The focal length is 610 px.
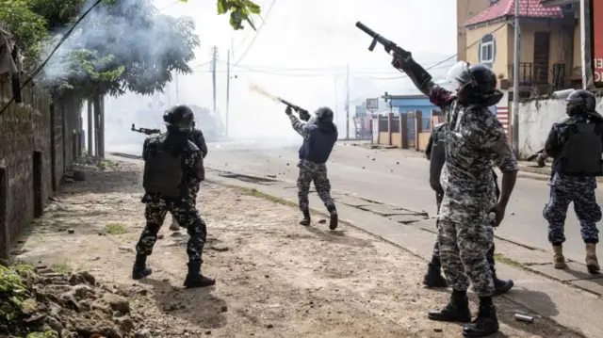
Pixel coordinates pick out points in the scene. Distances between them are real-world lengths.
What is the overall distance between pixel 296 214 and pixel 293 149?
896 inches

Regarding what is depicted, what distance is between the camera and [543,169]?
18.9 m

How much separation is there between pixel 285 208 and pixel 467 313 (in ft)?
18.1

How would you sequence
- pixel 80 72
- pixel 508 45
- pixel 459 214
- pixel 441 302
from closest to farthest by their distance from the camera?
pixel 459 214, pixel 441 302, pixel 80 72, pixel 508 45

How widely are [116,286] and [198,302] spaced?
0.79 meters

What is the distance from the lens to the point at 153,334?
4039 mm

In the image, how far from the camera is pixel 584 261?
21.0 feet

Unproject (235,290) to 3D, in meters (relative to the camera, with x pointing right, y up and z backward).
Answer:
(-0.55, -1.01, -5.05)

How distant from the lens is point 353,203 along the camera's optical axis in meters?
10.6

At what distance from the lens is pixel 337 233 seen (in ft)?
25.1

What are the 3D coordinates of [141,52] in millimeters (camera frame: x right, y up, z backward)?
(-3943, 2884, -14953)

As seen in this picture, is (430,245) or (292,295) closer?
(292,295)

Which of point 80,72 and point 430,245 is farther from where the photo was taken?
point 80,72

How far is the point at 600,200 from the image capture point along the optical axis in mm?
12000

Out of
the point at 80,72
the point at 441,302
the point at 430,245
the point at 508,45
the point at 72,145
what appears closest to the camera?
the point at 441,302

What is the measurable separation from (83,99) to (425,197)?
32.6ft

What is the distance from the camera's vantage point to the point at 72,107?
16141mm

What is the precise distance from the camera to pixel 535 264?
6059mm

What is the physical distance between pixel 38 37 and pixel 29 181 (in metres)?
2.23

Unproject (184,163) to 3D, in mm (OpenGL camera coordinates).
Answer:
(-1018, 49, -5258)

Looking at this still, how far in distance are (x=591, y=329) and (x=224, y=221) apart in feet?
17.4

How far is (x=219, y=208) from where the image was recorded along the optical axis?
31.8 feet

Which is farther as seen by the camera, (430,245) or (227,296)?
(430,245)
